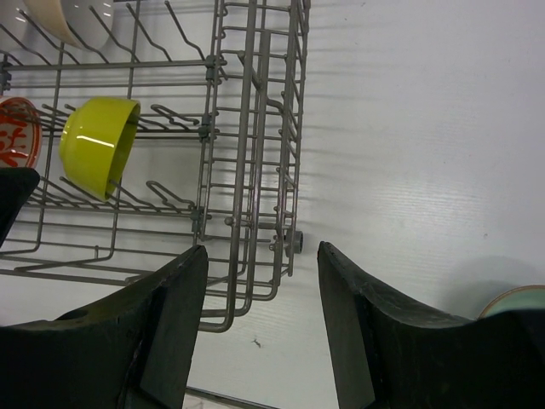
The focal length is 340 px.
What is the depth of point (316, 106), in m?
0.42
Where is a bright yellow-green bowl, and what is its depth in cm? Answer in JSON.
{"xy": [99, 132], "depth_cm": 31.1}
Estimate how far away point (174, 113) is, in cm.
41.9
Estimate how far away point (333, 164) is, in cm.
40.9
